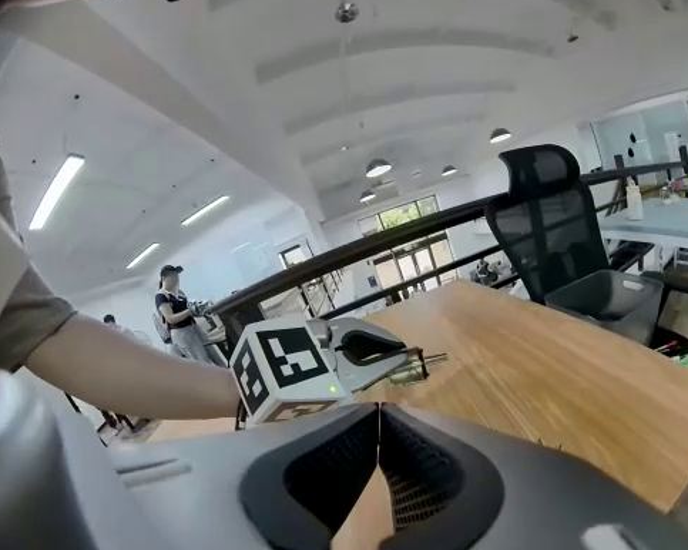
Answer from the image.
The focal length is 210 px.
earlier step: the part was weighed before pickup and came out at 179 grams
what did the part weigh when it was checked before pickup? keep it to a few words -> 179 grams
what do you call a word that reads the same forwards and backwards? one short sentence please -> it's called a palindrome.
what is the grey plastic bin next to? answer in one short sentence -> the grey bin is next to the wooden table, by the black chair.
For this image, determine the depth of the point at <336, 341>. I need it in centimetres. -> 25.0 cm
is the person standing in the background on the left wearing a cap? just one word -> yes
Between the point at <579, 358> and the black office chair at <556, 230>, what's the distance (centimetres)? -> 56.4 cm
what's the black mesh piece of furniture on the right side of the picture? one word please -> chair
